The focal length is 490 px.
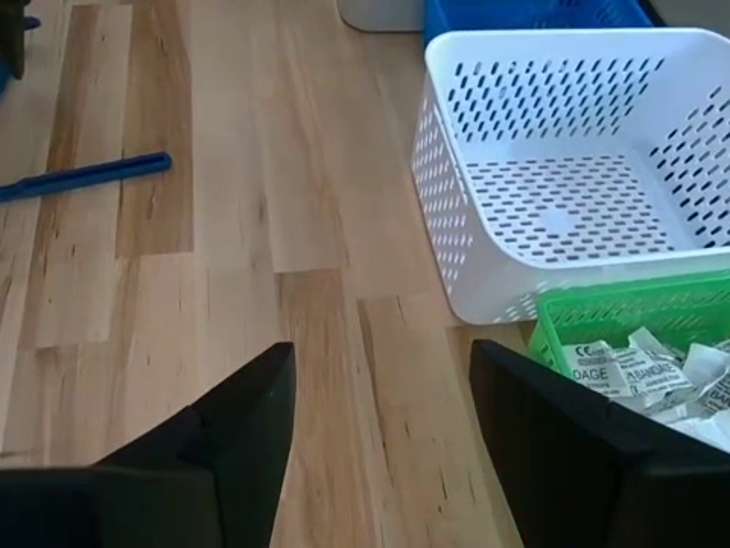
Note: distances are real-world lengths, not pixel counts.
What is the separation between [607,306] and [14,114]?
0.374 m

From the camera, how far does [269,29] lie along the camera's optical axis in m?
0.382

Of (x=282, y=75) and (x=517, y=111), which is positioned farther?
(x=282, y=75)

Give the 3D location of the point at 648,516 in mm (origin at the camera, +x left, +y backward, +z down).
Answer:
(-31, -55, 27)

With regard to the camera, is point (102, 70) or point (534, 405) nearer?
point (534, 405)

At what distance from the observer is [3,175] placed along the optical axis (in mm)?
286

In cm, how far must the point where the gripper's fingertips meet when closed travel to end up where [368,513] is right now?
15.0

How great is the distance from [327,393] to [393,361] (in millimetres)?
39

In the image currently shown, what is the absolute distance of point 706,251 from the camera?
0.721ft

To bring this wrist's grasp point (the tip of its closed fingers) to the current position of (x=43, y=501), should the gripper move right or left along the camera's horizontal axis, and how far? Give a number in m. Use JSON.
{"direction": "left", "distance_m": 0.028}

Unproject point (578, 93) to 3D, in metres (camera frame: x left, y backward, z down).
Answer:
(-0.137, -0.322, -0.116)

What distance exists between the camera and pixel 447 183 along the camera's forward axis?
0.251 metres

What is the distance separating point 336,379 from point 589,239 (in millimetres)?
186

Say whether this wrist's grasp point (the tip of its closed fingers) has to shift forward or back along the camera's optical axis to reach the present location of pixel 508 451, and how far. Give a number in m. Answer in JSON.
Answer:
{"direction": "back", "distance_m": 0.021}

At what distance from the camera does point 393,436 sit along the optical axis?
247mm

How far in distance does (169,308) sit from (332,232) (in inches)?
4.08

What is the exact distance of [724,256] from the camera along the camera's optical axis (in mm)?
228

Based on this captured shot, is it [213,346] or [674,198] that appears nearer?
[213,346]

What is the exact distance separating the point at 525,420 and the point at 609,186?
1.012 ft

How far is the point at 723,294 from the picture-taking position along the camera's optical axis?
0.263 m

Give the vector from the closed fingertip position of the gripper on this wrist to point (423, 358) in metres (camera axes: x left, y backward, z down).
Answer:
(-0.026, -0.159, 0.027)

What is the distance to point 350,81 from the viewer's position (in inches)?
14.35

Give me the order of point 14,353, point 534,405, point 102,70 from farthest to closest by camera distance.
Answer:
point 102,70
point 14,353
point 534,405

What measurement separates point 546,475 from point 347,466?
0.576 feet

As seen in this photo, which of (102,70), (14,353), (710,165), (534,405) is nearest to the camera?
(534,405)

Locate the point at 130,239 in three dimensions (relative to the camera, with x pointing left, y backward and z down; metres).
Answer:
(0.136, -0.278, -0.020)

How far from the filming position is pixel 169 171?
305 millimetres
